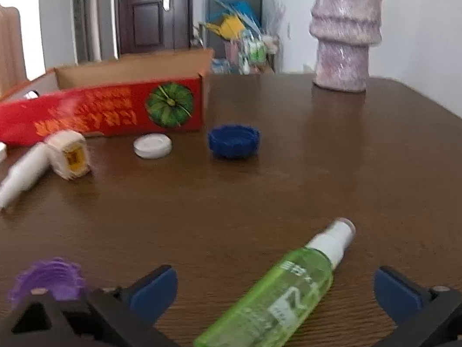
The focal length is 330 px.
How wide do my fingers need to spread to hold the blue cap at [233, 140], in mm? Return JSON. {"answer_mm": 52}
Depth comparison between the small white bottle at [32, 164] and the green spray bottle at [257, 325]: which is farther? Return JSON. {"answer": "small white bottle"}
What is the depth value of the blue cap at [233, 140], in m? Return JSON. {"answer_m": 0.329}
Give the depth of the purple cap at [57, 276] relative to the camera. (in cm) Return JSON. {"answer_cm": 16.3}
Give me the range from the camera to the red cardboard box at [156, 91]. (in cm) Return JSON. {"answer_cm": 34.7}
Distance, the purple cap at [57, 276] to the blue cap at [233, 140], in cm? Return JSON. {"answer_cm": 21.7}
